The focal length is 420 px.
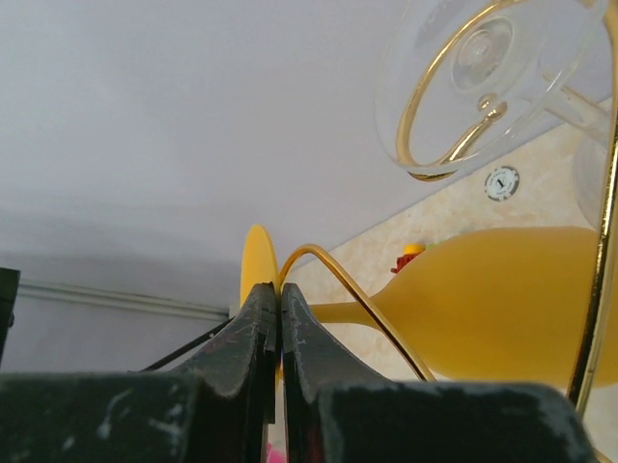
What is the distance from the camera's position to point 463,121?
0.439 m

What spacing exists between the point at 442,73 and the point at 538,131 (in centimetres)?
14.4

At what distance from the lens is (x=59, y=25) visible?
12.87 inches

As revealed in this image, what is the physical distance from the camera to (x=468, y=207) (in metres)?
0.511

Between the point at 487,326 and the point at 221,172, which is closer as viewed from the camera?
the point at 487,326

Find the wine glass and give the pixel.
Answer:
[518,299]

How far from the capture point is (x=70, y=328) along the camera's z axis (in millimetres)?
853

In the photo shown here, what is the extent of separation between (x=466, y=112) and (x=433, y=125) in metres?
0.035

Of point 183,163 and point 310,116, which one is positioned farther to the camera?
point 183,163

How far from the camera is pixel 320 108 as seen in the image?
0.423m

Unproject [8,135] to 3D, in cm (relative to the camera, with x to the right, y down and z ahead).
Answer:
(-33.2, -10.6, 44.1)

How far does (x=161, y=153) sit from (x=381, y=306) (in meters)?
0.384

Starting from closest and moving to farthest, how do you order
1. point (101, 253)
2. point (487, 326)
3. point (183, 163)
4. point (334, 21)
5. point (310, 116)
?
point (487, 326) → point (334, 21) → point (310, 116) → point (183, 163) → point (101, 253)

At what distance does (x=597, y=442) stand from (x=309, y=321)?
0.374 m

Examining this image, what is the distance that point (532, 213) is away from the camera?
443 millimetres

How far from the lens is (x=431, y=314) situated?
17.0cm

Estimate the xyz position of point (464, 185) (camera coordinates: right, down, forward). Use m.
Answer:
(0.192, -0.057, 0.525)

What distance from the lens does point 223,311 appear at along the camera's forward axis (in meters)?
1.047
